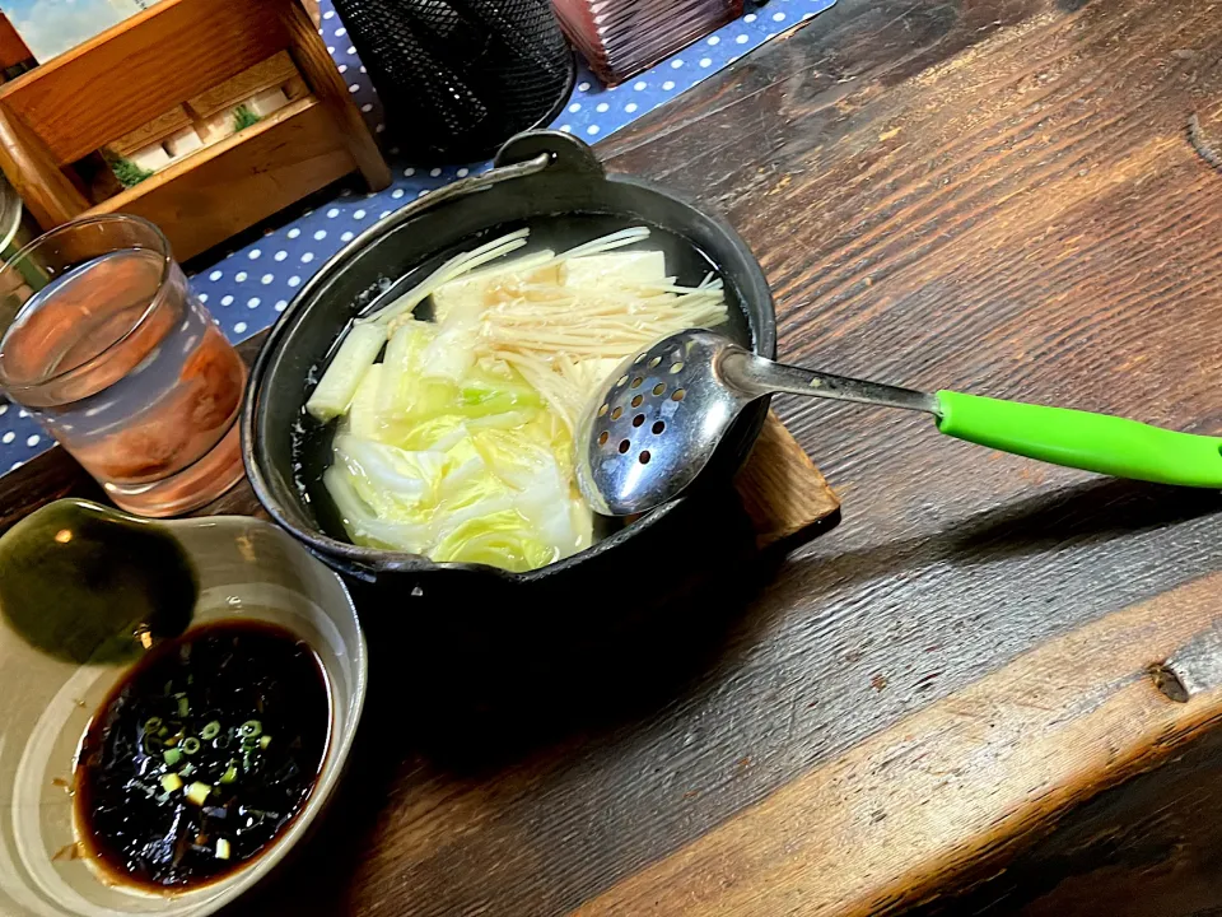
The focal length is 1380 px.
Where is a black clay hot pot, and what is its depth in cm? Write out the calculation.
Position in the image: (414, 250)
Opposite edges: (250, 475), (681, 200)
Apparent size = sqrt((681 - 250)**2 + (475 - 200)**2) = 511 px
Actual size ~ 20.0 cm
Depth = focal length * actual size / apparent size = 1380 * 20.0 / 511 = 54.0 cm
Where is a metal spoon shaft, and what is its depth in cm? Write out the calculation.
Position in the image: (815, 385)
Opposite edges: (718, 367), (937, 405)
Apparent size = sqrt((937 - 718)**2 + (405 - 367)**2) = 222 px
Actual size ~ 7.4 cm
Depth = focal length * actual size / apparent size = 1380 * 7.4 / 222 = 46.0 cm
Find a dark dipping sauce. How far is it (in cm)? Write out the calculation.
Position in the image: (203, 755)
Opposite edges: (106, 870), (299, 641)
Apparent size = sqrt((299 - 106)**2 + (870 - 641)**2) = 299 px
Actual size ~ 10.4 cm
Depth = focal length * actual size / apparent size = 1380 * 10.4 / 299 = 48.0 cm
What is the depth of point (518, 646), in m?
0.492
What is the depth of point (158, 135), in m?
0.667
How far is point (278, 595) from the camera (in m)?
0.502
